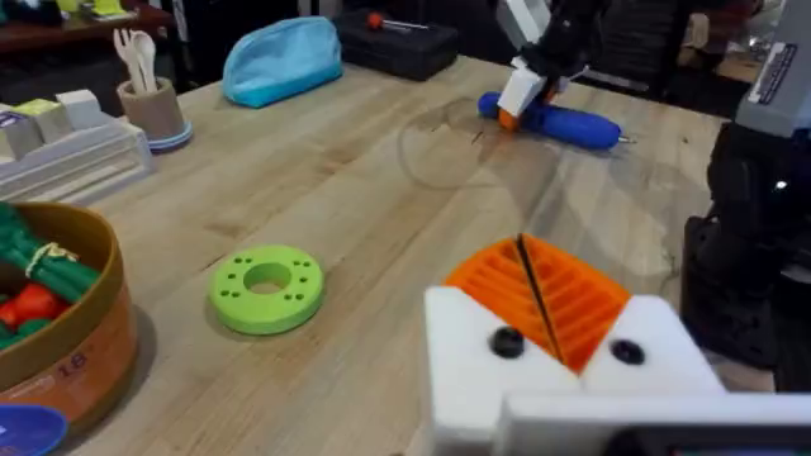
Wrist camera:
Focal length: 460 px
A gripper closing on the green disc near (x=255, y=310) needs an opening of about 8.5 cm.
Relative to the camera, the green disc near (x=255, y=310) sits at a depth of 34.5 cm.
